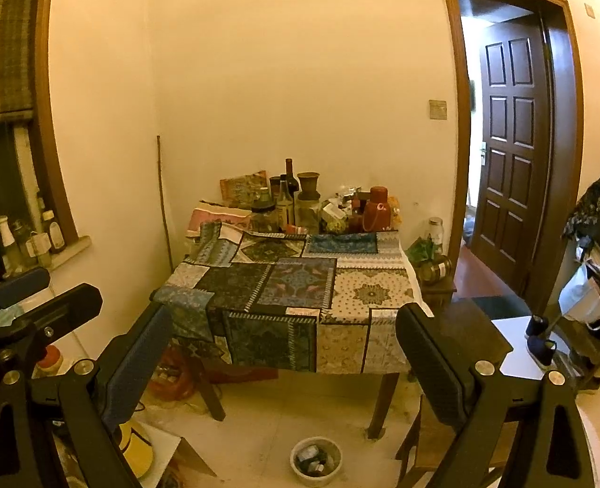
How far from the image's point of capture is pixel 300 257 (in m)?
0.995

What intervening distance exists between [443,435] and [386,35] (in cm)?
148.2

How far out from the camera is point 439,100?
1.091 meters

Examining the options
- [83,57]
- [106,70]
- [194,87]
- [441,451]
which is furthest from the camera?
[194,87]

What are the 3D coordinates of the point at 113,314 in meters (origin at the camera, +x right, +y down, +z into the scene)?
(-0.855, 0.340, 1.120)

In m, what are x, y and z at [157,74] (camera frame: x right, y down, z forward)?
(-0.743, -0.893, 1.213)

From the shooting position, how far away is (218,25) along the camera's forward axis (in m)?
1.068

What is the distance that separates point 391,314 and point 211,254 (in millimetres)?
652

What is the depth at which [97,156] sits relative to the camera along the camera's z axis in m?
0.991

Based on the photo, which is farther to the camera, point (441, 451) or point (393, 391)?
point (393, 391)

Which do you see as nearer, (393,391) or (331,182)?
(393,391)

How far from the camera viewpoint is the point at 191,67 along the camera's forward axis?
1.183 metres

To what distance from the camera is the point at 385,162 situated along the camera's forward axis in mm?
1262

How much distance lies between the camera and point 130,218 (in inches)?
49.17

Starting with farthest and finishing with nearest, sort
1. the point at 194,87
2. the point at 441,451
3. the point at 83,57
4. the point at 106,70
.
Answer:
the point at 194,87, the point at 106,70, the point at 83,57, the point at 441,451

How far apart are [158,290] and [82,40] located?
1096mm

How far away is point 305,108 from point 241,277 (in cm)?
80.9

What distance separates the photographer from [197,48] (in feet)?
3.716

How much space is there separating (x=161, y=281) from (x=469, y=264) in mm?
2356

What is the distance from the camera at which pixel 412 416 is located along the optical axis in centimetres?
107.9

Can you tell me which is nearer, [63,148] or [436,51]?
[63,148]

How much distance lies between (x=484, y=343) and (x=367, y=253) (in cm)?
57.3

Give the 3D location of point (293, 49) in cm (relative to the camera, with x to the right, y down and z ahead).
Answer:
(-1.4, -86.5, 109.5)
